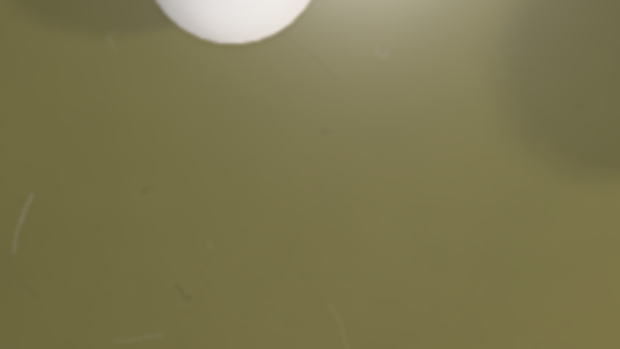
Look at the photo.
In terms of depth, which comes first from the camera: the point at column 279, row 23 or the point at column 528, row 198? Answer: The point at column 279, row 23
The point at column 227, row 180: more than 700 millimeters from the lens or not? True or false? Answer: False
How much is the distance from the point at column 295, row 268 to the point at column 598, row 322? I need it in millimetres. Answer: 121 millimeters
